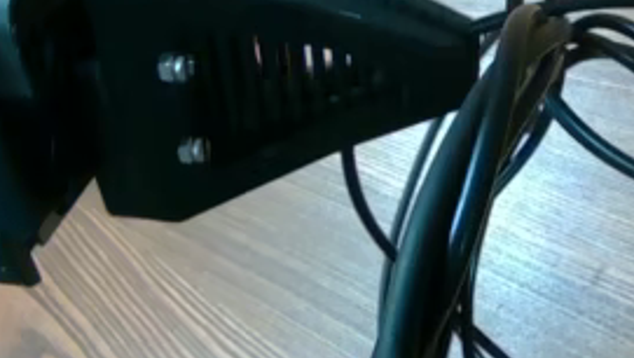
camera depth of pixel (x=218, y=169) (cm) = 16.1
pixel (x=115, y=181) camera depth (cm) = 16.2
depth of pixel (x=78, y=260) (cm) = 65.7
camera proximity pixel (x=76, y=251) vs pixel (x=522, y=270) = pixel (x=522, y=270)
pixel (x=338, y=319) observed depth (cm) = 47.0
